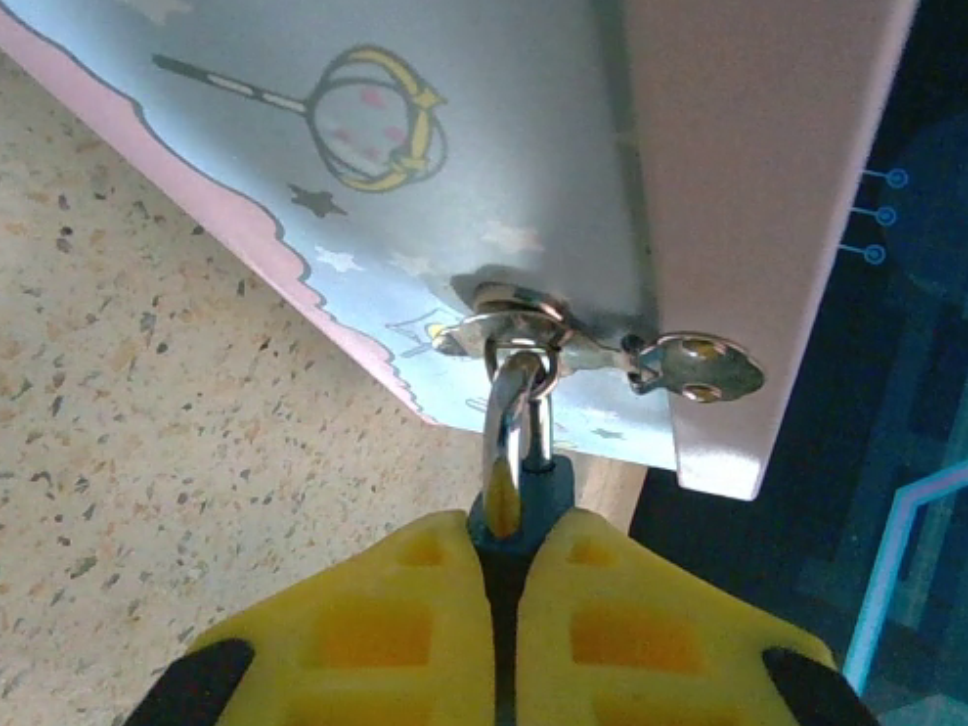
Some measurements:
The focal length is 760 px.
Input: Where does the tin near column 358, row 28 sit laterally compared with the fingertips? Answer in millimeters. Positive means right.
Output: -11
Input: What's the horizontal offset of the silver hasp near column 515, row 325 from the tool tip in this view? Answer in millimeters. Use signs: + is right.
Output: +1
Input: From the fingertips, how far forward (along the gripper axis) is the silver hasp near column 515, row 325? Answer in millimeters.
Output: 16
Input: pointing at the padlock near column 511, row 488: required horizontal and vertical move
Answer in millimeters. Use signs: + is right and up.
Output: [+1, +14]
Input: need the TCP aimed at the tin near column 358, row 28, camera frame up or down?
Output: up
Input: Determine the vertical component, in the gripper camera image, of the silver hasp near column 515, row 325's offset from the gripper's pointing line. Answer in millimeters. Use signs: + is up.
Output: +24
